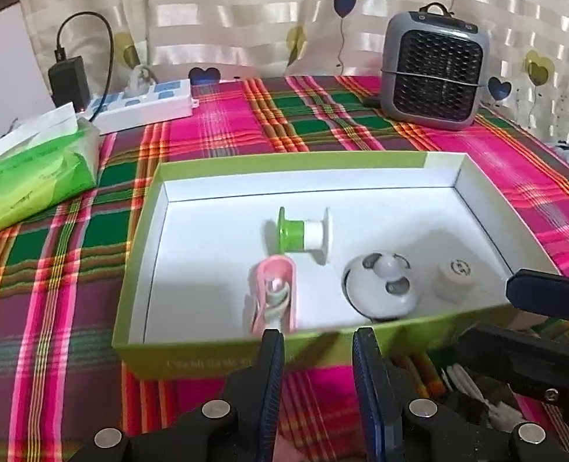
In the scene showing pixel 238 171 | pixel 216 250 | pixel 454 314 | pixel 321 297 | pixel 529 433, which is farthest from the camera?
pixel 238 171

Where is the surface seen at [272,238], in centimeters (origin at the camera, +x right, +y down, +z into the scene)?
(-0.8, 0.5, 23.5)

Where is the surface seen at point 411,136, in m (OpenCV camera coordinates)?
(0.134, -0.103, 0.360)

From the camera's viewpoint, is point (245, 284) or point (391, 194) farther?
point (391, 194)

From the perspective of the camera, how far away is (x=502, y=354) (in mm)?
94

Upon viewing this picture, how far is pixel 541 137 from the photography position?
2.009 ft

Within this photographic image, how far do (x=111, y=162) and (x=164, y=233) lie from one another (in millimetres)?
137

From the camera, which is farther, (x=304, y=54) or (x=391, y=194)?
(x=304, y=54)

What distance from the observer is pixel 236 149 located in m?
0.331

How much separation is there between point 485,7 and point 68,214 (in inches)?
24.57

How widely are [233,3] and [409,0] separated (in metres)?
0.262

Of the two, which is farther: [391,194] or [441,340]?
[391,194]

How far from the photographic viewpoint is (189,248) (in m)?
0.228

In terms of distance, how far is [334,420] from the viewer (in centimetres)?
14.6

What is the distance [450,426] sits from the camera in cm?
6.4

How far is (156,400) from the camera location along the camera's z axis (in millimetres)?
152

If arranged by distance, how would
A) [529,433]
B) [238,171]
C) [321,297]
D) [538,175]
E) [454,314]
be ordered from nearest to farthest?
1. [529,433]
2. [454,314]
3. [321,297]
4. [238,171]
5. [538,175]

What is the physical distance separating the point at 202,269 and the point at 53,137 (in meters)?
0.199

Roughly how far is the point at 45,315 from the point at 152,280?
0.078 meters

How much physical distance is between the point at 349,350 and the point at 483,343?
69 mm

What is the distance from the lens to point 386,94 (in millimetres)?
369

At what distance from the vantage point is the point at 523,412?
13.8cm

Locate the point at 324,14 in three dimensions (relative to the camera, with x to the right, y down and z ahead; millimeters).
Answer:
(48, -297, 426)
